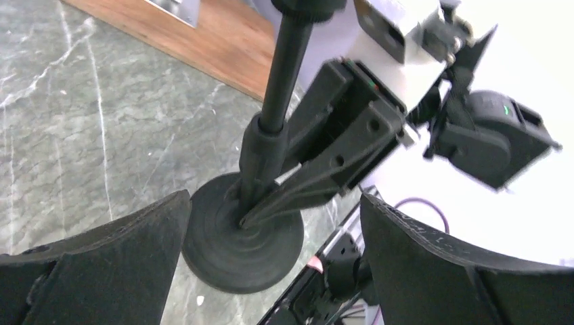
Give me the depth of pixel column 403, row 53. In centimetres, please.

around 16.9 cm

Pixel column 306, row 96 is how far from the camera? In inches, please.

around 7.9 in

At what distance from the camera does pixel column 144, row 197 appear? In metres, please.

around 0.330 m

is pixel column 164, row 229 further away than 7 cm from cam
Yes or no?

yes

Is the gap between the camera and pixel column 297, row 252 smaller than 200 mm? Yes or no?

no

